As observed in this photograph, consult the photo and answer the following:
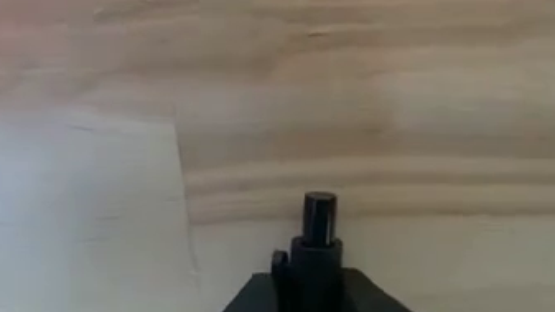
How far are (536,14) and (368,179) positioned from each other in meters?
0.039

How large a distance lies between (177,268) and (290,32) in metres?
0.047

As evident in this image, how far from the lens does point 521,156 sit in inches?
3.77

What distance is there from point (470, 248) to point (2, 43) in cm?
9.0

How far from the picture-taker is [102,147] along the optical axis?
0.310ft

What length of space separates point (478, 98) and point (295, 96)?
0.103 ft

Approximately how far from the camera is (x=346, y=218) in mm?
97

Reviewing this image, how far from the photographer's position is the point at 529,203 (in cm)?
9.7

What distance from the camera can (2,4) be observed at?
0.296ft

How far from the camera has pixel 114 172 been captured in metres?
0.095

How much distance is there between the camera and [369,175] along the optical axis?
0.315 ft

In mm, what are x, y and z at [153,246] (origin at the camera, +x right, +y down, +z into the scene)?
(-23, 17, 97)

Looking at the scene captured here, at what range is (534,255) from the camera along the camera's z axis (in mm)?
99

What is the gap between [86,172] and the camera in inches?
3.74

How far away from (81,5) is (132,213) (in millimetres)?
36

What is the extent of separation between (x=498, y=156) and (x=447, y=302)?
0.029m

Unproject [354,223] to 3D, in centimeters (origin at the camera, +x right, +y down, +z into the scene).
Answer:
(1.4, 1.2, 9.7)

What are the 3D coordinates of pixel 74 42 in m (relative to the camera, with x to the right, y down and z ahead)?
(-0.034, -0.019, 0.091)
